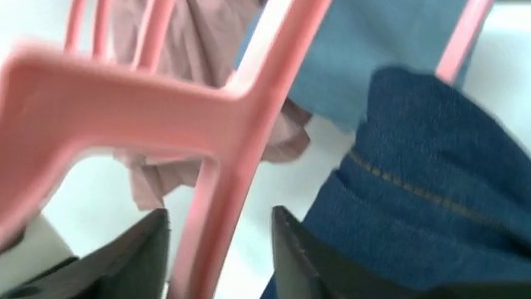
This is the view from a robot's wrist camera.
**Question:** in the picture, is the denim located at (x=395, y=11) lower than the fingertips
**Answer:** no

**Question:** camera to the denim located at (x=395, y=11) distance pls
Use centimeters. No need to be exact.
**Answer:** 31 cm

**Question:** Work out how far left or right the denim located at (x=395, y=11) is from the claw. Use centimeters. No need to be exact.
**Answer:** right: 13 cm

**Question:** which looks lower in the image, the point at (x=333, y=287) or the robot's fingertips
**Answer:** the point at (x=333, y=287)

